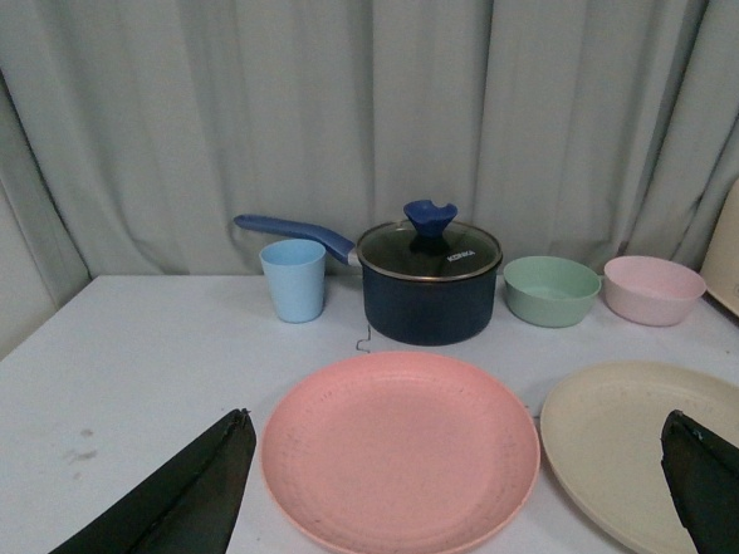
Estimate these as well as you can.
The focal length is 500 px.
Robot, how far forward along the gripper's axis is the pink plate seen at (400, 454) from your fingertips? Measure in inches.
9

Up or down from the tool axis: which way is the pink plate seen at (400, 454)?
down

